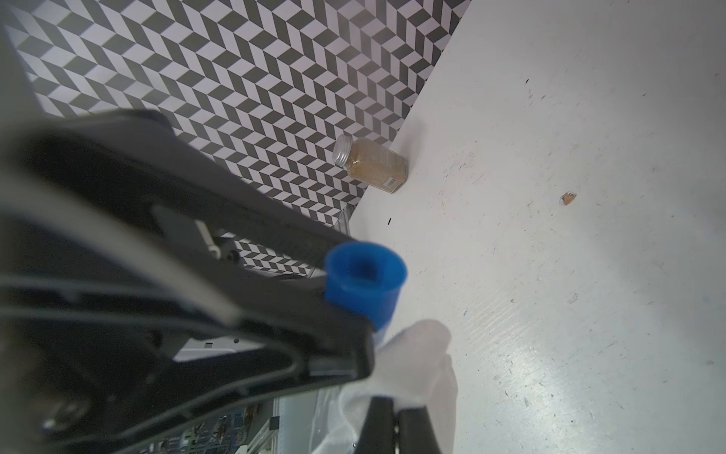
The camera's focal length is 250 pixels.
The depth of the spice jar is 387 mm.
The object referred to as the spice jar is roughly 124 mm long.
